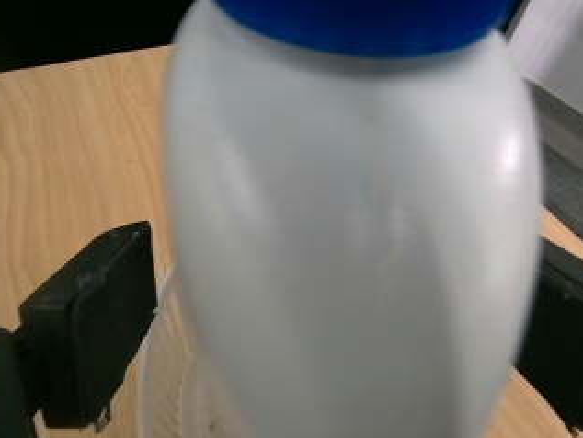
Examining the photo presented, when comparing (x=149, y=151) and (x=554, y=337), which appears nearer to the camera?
(x=554, y=337)

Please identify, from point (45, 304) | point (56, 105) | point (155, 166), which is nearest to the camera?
point (45, 304)

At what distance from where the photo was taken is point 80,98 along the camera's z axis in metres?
0.38

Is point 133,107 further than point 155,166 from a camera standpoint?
Yes

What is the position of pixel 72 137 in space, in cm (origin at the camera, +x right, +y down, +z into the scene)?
(-19.2, -7.2, 34.2)

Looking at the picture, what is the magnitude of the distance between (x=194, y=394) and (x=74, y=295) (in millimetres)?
167

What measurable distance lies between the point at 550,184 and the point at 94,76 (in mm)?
1336

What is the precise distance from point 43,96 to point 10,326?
245 millimetres

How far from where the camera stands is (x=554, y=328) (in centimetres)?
7.5

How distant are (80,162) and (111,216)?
0.07 metres

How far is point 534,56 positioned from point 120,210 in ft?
5.39

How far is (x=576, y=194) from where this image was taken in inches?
49.26

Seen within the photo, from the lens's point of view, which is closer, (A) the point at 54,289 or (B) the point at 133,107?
(A) the point at 54,289

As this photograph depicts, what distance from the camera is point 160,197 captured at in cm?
30.3

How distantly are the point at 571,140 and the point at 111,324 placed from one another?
67.06 inches

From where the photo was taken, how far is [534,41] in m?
1.44

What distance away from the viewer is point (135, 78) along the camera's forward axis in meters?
0.41

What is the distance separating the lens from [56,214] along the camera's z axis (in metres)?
0.29

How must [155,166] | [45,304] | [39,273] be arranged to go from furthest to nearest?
[155,166]
[39,273]
[45,304]

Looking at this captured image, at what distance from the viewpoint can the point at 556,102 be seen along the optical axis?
1.46 metres

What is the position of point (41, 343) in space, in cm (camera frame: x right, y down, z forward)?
(-4.0, 2.0, 6.2)

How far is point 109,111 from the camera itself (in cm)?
36.7

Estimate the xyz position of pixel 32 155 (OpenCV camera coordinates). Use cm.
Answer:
(-21.6, -5.3, 32.4)
